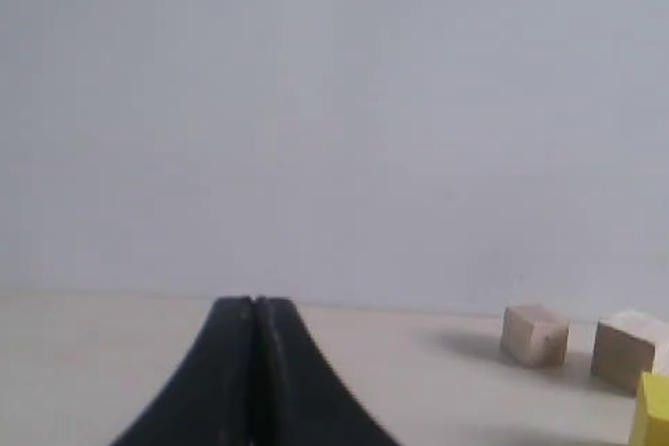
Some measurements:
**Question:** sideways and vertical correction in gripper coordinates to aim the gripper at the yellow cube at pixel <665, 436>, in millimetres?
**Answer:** right by 260, down by 243

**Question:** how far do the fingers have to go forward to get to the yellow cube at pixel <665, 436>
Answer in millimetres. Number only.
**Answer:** 250

